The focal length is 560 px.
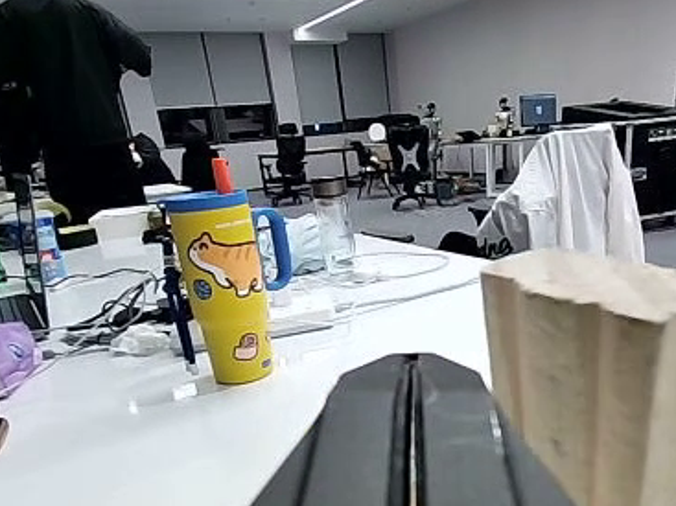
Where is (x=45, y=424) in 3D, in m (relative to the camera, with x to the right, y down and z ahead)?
(-0.304, 0.182, 0.606)

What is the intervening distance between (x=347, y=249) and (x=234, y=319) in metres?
0.454

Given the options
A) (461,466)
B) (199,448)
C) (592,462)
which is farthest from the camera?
(199,448)

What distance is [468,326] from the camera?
70.4 cm

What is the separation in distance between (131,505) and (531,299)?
1.420 feet

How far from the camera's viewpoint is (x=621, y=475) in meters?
0.083

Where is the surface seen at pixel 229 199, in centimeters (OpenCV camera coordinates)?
(-11.0, -5.2, 60.6)

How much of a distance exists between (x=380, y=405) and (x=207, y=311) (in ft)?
1.831

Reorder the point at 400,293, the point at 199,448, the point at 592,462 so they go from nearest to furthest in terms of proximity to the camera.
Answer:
the point at 592,462 < the point at 199,448 < the point at 400,293

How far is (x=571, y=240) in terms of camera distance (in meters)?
1.493

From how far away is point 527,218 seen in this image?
149.1 centimetres

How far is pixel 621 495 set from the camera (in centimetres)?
8.4

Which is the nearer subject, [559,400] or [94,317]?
[559,400]

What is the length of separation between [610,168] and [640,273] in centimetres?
172.4

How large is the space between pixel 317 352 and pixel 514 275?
0.621 metres

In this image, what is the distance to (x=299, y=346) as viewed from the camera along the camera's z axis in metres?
0.724

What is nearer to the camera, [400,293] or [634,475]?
[634,475]

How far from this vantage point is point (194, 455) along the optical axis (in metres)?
0.491

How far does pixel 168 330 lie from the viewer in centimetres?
82.3

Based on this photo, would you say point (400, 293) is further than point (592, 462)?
Yes

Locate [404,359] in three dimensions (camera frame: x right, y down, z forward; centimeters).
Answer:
(1.2, 1.9, 9.6)

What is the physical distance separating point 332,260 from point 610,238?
1.033 m

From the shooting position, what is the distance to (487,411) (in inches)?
3.01
